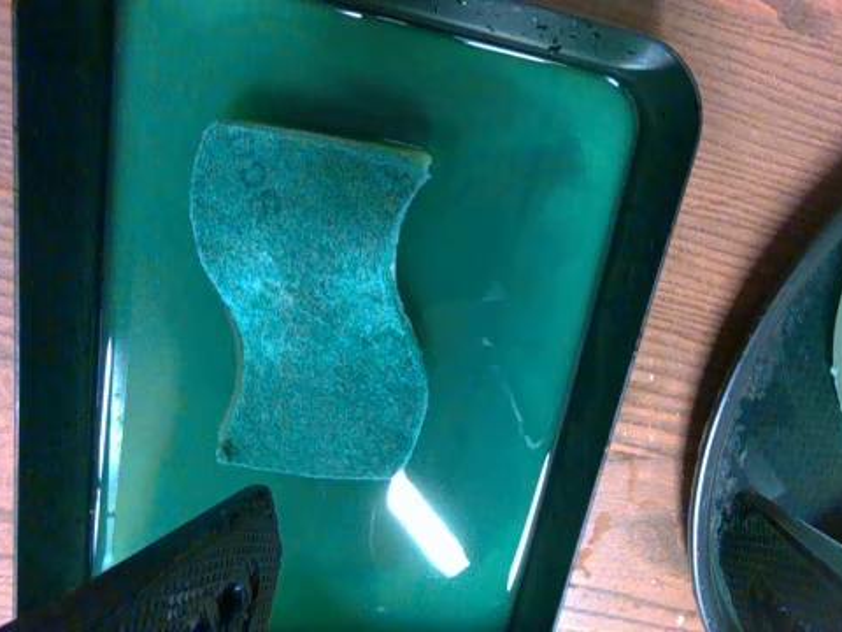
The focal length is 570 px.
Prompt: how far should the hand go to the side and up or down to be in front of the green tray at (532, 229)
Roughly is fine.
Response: 12 mm right; 8 mm up

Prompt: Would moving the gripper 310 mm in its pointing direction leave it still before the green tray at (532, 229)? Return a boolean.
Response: False

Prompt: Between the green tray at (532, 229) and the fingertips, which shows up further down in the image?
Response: The fingertips

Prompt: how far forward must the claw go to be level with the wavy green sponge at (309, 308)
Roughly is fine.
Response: 93 mm

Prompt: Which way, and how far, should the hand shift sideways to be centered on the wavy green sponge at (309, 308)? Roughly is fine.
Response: 60 mm left

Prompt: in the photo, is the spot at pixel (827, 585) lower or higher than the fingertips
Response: Lower

